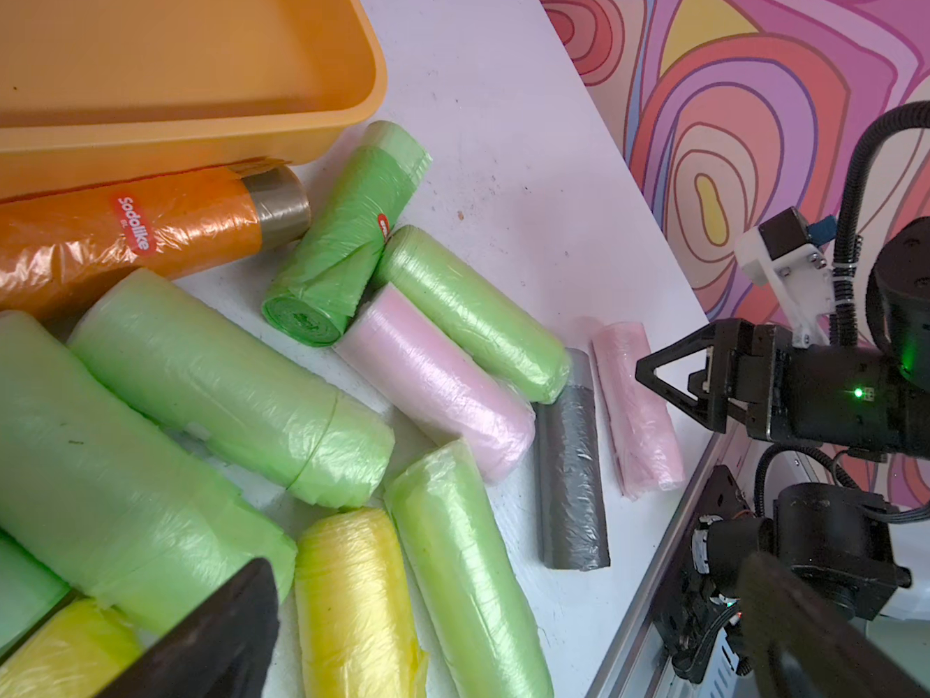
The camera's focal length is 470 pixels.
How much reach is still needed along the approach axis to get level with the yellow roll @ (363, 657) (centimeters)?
5.6cm

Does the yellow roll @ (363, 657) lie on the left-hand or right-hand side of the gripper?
left

